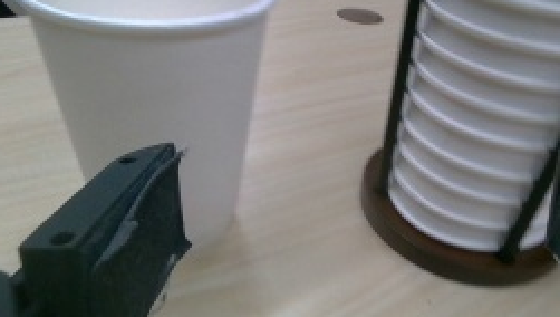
Please tell me the depth of pixel (54, 275) as seen from the camera. Answer: ~2.7 inches
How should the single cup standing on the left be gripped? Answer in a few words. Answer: Gently, without squeezing its sides.
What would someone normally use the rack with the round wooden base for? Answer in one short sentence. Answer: It is used to store a stack of disposable cups neatly.
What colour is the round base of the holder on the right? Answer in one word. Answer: Brown
How far does the cup located at (146, 72) lie from the point of view of this shot? Answer: ~6.1 inches
